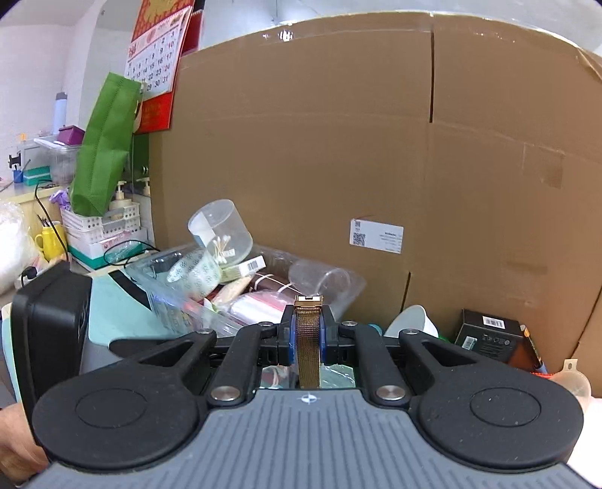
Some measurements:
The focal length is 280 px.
the big cardboard box at 456,129 or the white label at 381,236 in front	big cardboard box
nearest pick (the green bag at 103,153, the black box at 494,337)	black box
the white label at 381,236 physical width (centimeters)	3.9
